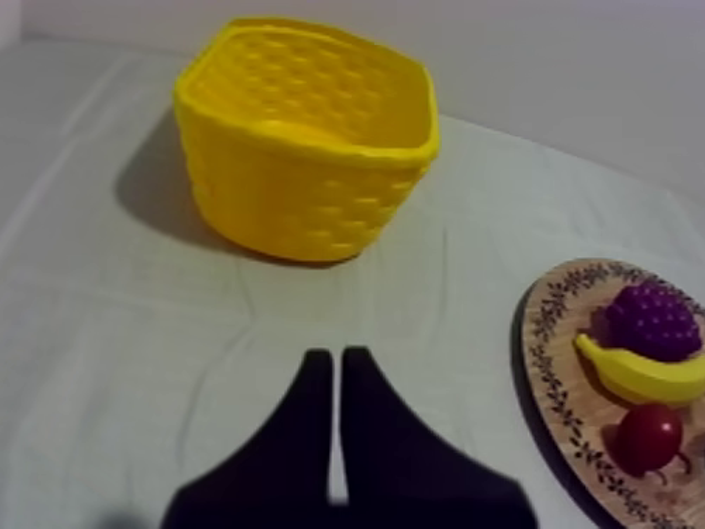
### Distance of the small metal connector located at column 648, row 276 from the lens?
I can't spot any small metal connector.

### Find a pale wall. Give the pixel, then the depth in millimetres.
column 645, row 86, 666 millimeters

